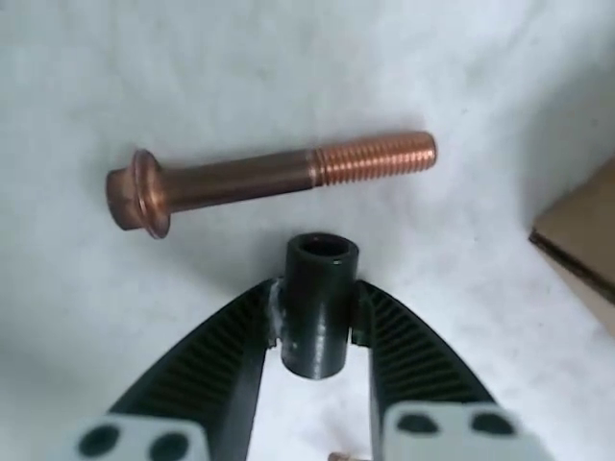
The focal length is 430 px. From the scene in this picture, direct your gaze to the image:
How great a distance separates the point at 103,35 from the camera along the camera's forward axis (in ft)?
0.35

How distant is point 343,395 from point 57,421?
9.8 cm

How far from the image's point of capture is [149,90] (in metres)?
0.11

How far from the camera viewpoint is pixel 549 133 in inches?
4.66

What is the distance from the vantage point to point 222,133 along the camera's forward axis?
0.382 ft

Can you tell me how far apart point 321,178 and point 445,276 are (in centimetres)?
5.2

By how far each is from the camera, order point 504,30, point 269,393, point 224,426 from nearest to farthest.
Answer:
point 224,426, point 504,30, point 269,393

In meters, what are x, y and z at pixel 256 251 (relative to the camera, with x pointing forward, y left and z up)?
(0.130, 0.018, -0.006)

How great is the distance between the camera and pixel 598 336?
14.2 cm

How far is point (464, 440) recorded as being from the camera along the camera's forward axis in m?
0.07

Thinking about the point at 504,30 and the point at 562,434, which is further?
the point at 562,434

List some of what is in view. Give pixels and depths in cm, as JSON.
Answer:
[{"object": "copper bolt", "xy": [270, 179], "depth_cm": 11.3}, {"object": "black sleeve", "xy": [321, 306], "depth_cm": 11.6}, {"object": "cardboard box", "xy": [582, 240], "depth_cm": 11.2}]

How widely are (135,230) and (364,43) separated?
0.08m

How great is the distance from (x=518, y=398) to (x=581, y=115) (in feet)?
0.31

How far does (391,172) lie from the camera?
4.52 inches

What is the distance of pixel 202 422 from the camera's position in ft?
0.27

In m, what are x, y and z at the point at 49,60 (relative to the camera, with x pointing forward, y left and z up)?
(0.109, 0.067, 0.043)

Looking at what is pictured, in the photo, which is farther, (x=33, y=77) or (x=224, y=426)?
(x=33, y=77)
